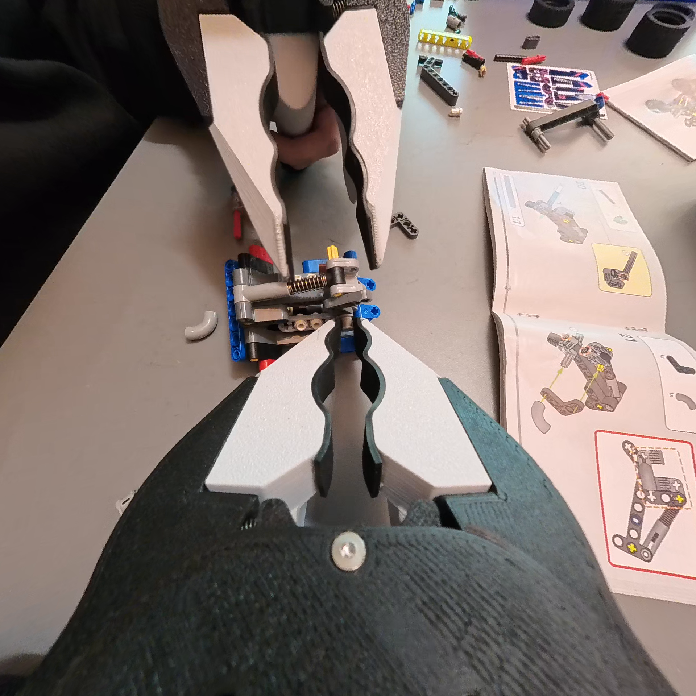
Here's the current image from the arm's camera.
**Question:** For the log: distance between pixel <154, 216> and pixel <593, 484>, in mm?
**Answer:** ~312 mm.

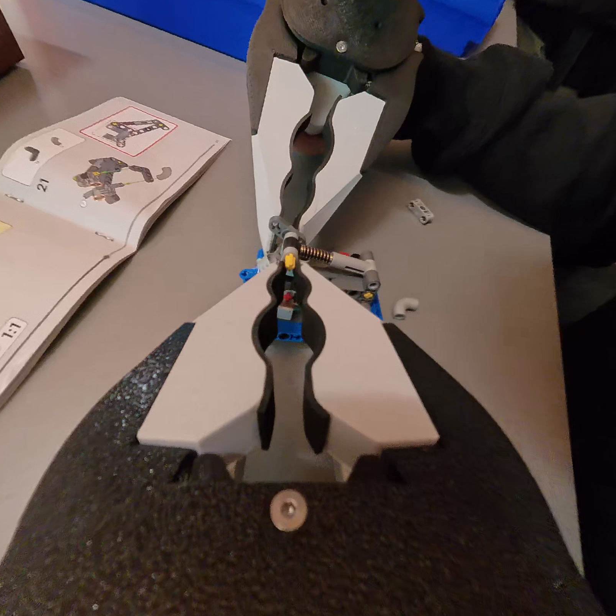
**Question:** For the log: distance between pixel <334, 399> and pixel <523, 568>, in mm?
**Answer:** ~40 mm.

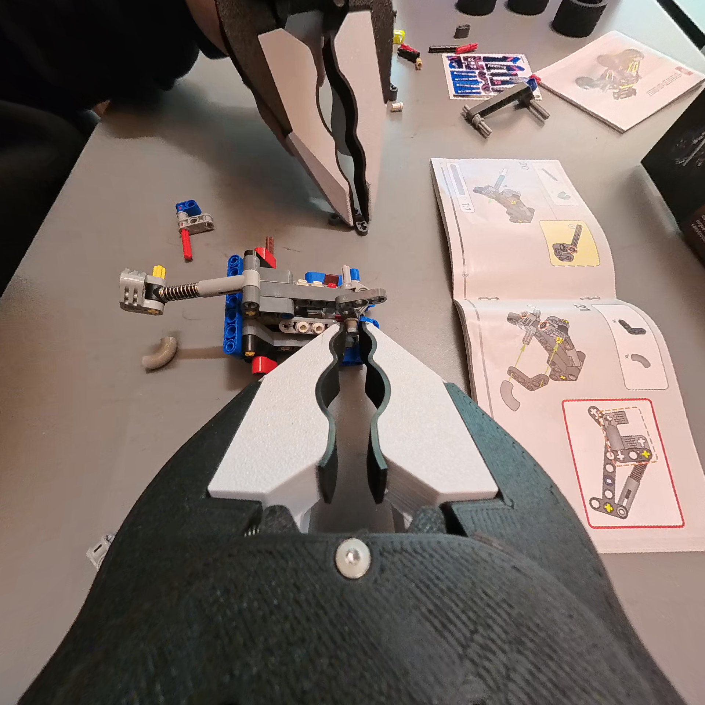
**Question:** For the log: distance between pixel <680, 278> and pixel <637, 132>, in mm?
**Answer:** ~156 mm.

